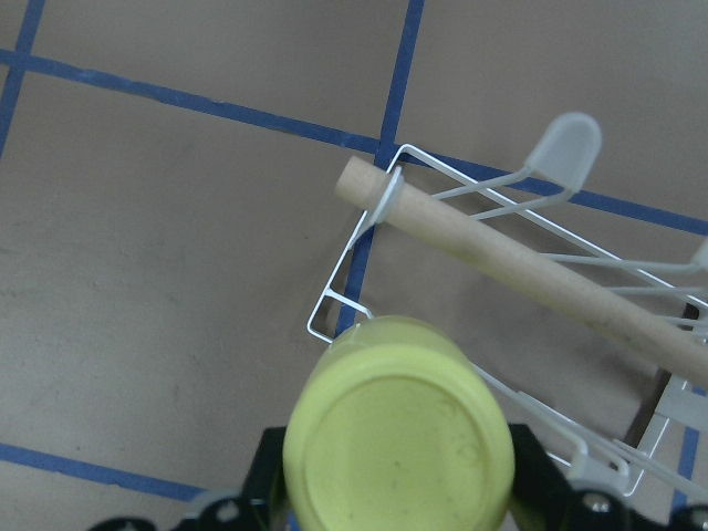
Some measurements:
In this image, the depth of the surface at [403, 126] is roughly 0.331 m.
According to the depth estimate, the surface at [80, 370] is 0.316 m from the camera.
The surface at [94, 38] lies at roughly 0.323 m from the camera.
